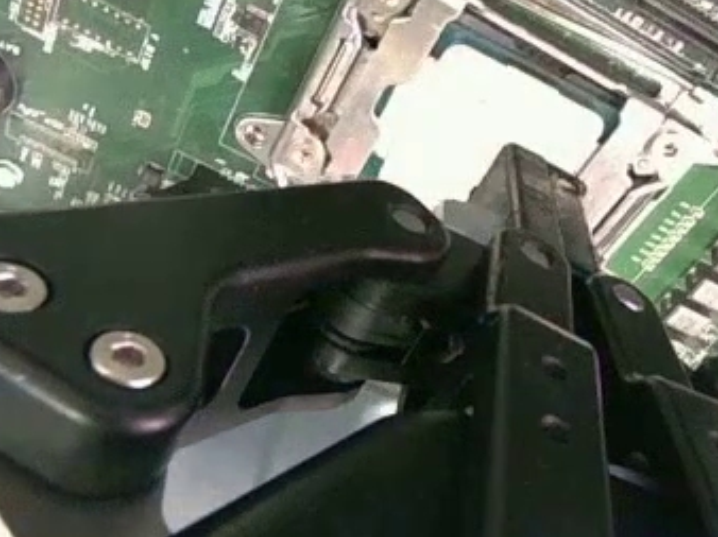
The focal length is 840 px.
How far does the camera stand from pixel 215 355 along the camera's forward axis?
0.10 metres

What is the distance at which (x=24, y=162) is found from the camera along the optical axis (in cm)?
22.8

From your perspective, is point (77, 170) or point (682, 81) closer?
point (682, 81)

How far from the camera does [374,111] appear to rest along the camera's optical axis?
0.617 ft

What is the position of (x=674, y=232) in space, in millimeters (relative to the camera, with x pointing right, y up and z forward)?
(78, 9, 200)

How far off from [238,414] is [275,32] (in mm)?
111

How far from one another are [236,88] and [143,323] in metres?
0.13

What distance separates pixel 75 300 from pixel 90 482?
0.02m

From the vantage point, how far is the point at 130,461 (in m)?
0.07

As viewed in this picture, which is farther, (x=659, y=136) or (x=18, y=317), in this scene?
(x=659, y=136)

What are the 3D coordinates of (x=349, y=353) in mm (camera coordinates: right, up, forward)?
(-1, -11, 109)

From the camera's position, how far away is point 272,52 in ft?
0.63

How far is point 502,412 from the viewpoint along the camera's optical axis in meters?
0.08

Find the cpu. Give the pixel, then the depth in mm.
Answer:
[464,117], 184 mm

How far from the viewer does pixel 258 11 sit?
0.611 feet

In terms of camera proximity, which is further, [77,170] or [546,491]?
[77,170]

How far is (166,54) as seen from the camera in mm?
199

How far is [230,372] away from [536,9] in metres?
0.11
